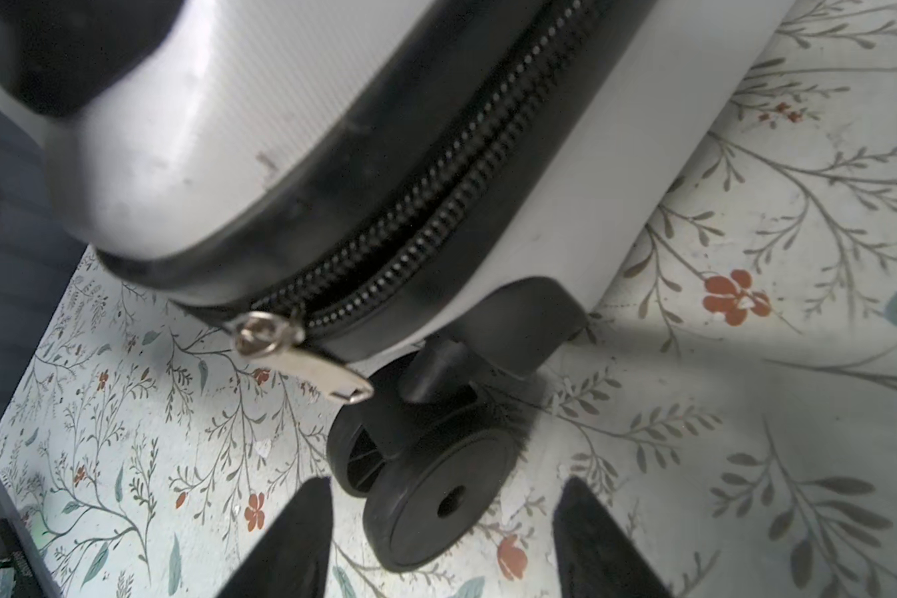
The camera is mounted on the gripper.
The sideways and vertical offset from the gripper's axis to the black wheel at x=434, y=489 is 2 mm to the left and 37 mm down.
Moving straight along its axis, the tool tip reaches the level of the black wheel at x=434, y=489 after 30 mm.
